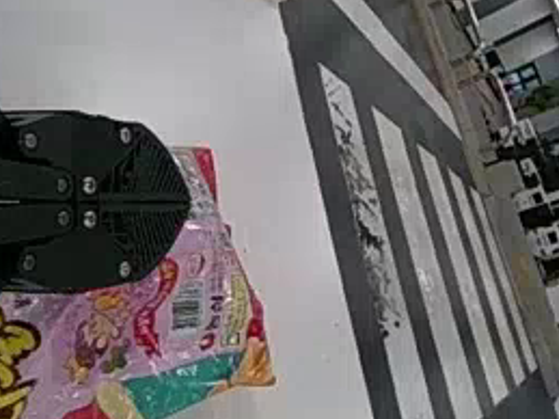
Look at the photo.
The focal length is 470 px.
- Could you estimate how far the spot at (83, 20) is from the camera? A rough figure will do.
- Approx. 35 centimeters.
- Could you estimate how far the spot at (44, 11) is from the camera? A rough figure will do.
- Approx. 32 centimeters.
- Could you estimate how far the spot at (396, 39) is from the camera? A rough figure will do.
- Approx. 494 centimeters.
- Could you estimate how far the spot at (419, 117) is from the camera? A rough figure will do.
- Approx. 458 centimeters.
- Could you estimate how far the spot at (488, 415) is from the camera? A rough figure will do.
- Approx. 320 centimeters.
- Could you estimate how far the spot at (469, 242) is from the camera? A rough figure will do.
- Approx. 453 centimeters.
